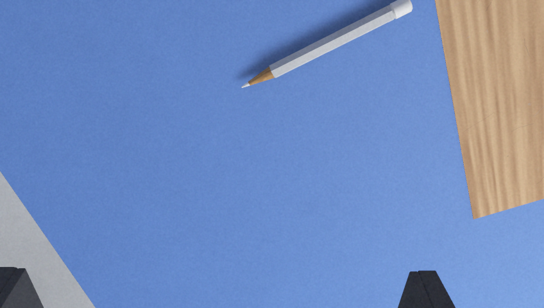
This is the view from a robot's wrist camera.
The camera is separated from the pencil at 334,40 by 21.7 cm.
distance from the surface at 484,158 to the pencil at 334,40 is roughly 14.4 cm
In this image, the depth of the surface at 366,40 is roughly 22.6 cm.
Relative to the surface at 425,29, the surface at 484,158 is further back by 5.2 cm.
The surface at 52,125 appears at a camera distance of 25.2 cm.
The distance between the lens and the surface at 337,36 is 21.7 cm.
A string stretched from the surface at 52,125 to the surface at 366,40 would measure 20.1 cm.
